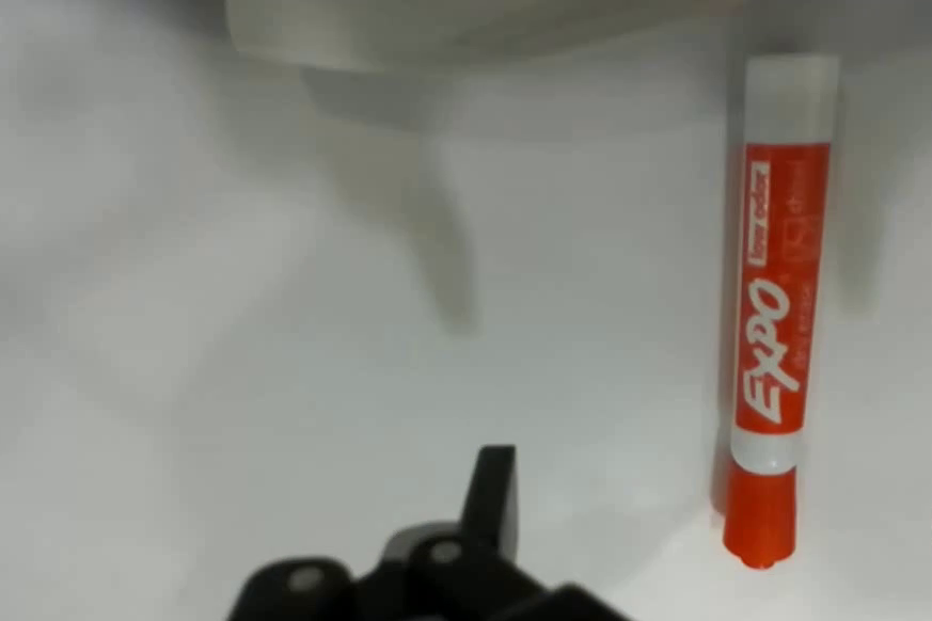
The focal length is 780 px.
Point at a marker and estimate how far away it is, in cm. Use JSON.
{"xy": [792, 81], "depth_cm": 15.7}
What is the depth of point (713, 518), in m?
0.209
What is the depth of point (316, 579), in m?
0.107
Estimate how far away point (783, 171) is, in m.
0.160
